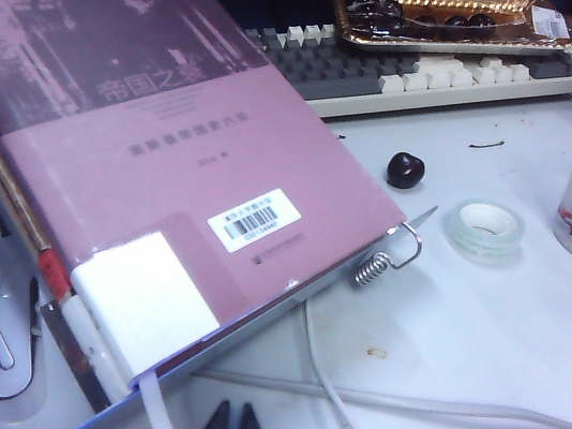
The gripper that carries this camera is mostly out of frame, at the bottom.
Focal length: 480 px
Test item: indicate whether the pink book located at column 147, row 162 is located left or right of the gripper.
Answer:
left
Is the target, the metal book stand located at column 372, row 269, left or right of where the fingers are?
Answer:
right
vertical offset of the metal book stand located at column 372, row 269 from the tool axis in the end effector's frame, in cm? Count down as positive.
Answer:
7.9
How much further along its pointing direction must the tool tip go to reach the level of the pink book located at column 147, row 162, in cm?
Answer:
13.4
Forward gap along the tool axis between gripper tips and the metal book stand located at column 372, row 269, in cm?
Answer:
16.0
